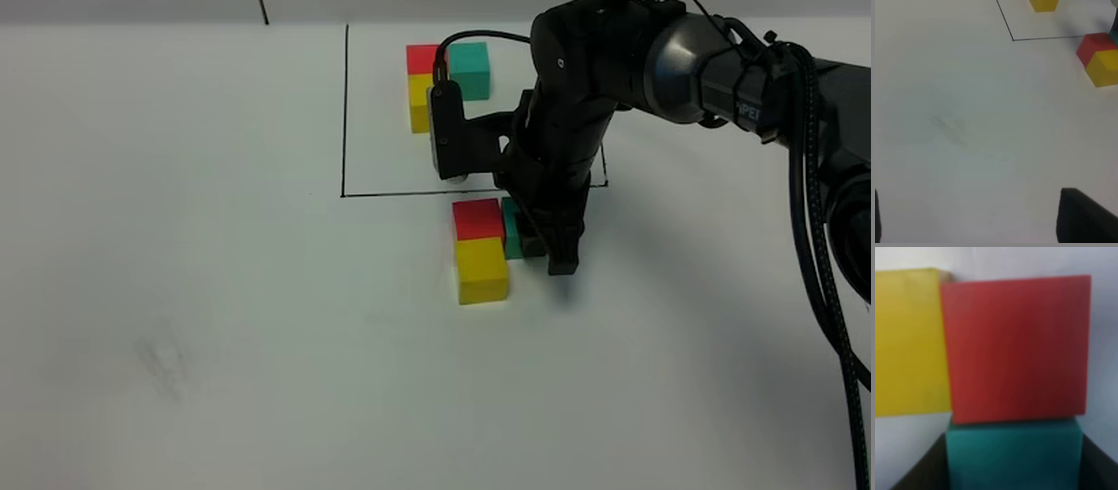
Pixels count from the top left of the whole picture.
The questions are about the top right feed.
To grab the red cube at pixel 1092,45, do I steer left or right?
Right
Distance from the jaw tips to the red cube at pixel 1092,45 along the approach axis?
Around 34.1 centimeters
